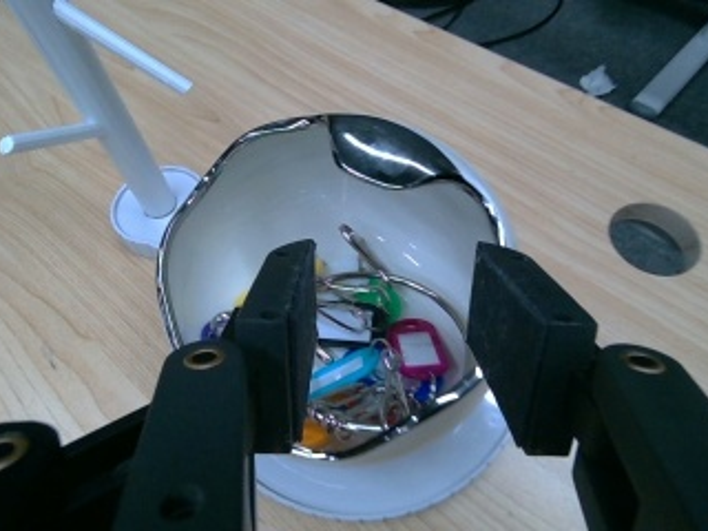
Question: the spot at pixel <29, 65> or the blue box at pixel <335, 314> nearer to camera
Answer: not in this picture

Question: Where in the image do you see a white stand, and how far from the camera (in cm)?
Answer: <96, 105>, 21.4 centimetres

